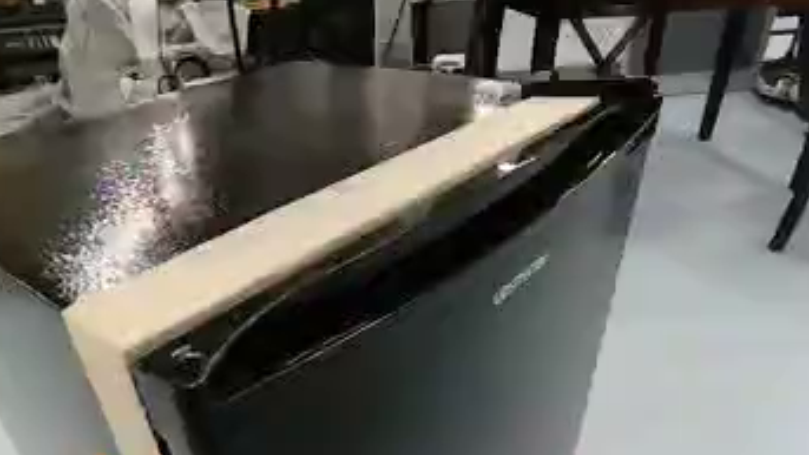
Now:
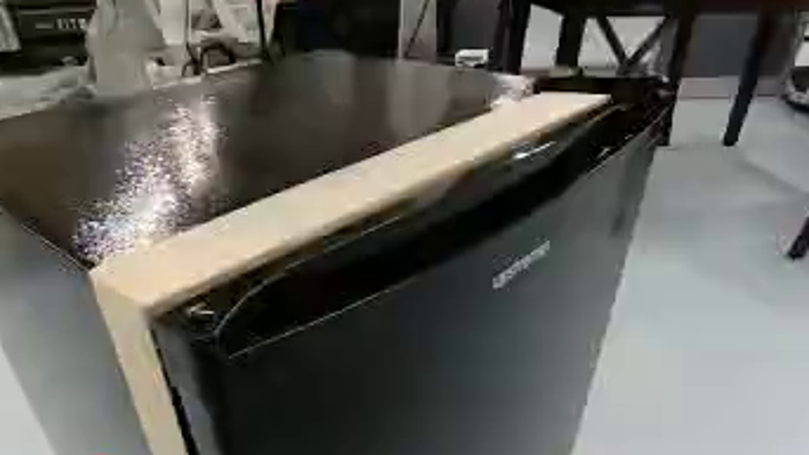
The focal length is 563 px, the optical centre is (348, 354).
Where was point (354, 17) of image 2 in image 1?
[329, 26]
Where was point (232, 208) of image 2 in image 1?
[215, 234]
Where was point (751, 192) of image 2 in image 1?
[728, 185]
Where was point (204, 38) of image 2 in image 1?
[178, 52]
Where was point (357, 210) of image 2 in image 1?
[348, 232]
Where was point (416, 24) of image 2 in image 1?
[391, 31]
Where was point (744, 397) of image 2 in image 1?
[734, 391]
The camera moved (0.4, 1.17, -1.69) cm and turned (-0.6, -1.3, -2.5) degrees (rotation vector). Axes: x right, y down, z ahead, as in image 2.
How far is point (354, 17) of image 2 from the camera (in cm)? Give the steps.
Match in image 1: (329, 26)
Lens distortion: small
Without the rotation = (329, 26) rotated by (0.6, 1.3, 2.5) degrees = (356, 18)
Parallax in x = 356 - 354 = 2 px, too small to triangulate
Estimated depth ≈ 250.3 cm
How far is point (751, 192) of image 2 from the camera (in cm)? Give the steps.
Match in image 1: (728, 185)
Lens distortion: small
Without the rotation = (728, 185) rotated by (0.6, 1.3, 2.5) degrees = (755, 193)
Parallax in x = 755 - 751 = 4 px, too small to triangulate
Estimated depth ≈ 231.5 cm
